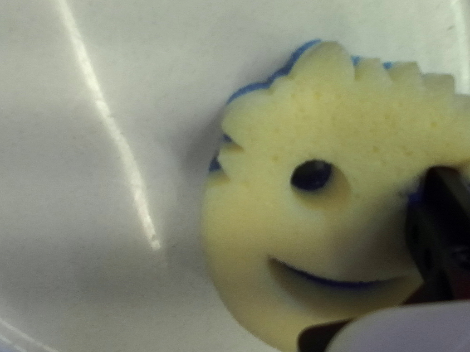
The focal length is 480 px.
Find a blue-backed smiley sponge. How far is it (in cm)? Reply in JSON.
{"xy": [340, 129], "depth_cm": 14.2}
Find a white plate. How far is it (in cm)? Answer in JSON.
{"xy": [38, 68], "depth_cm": 16.5}
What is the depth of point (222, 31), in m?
0.165
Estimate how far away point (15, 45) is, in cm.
16.2
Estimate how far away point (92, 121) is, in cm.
17.3
